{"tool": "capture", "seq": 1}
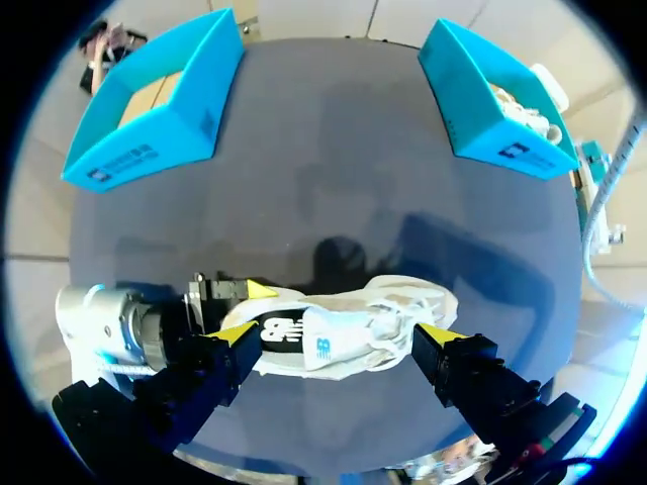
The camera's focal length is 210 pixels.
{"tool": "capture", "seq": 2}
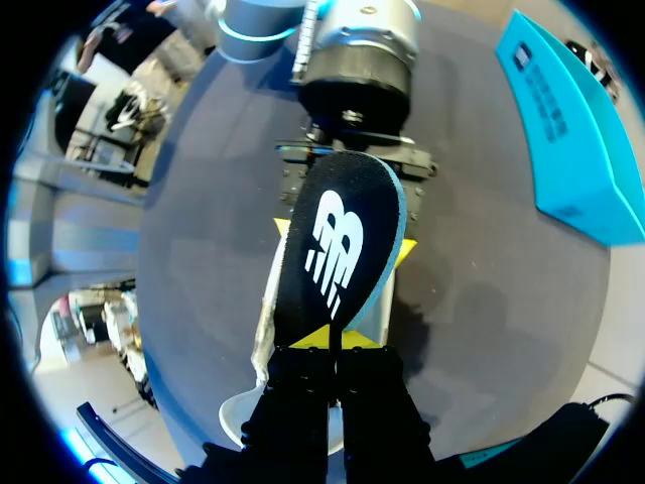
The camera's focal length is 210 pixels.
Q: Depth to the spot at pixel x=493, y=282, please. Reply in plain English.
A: From the lens, the spot at pixel x=493, y=282 is about 19.6 centimetres away.
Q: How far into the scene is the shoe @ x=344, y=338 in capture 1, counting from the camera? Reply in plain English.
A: The shoe @ x=344, y=338 in capture 1 is at a depth of 18.5 centimetres.
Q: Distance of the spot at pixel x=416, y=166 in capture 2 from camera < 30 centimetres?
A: Yes
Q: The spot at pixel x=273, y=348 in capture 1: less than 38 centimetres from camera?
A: Yes
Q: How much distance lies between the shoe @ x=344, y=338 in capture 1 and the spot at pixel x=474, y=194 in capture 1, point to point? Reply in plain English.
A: From the shoe @ x=344, y=338 in capture 1 to the spot at pixel x=474, y=194 in capture 1 it is 32.4 centimetres.
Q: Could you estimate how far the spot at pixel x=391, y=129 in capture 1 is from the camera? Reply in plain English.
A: The distance between the camera and the spot at pixel x=391, y=129 in capture 1 comes out to 30.4 centimetres.
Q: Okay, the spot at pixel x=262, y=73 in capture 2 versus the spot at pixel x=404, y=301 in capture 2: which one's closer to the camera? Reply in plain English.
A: Of the spot at pixel x=262, y=73 in capture 2 and the spot at pixel x=404, y=301 in capture 2, the shallower in depth is the spot at pixel x=404, y=301 in capture 2.
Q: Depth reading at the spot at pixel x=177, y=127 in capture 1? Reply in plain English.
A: The range from the camera to the spot at pixel x=177, y=127 in capture 1 is 17.6 centimetres.
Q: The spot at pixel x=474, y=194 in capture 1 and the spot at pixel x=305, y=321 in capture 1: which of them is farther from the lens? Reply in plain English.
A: Of the pair the spot at pixel x=474, y=194 in capture 1 and the spot at pixel x=305, y=321 in capture 1, the one farther out is the spot at pixel x=474, y=194 in capture 1.
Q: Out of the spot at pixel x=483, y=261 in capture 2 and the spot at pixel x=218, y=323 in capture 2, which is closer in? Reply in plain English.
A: Of the spot at pixel x=483, y=261 in capture 2 and the spot at pixel x=218, y=323 in capture 2, the shallower in depth is the spot at pixel x=483, y=261 in capture 2.
